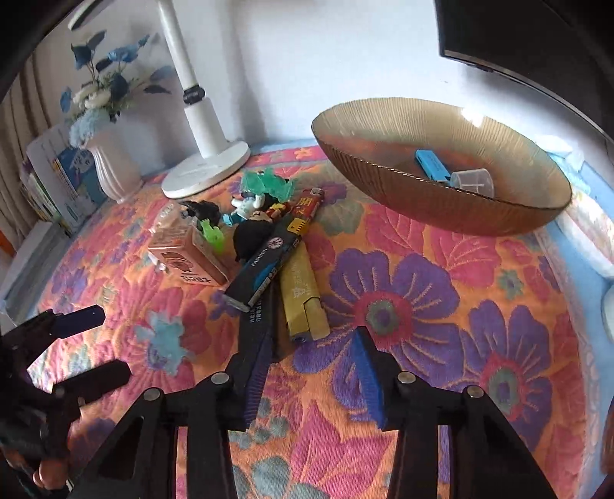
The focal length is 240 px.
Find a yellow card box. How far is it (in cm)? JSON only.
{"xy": [306, 316], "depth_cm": 13.7}
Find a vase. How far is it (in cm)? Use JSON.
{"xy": [118, 172], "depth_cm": 31.6}
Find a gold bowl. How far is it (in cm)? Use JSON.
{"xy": [372, 139], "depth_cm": 26.6}
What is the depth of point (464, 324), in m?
0.125
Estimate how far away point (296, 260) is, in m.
0.166
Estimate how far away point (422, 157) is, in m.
0.238
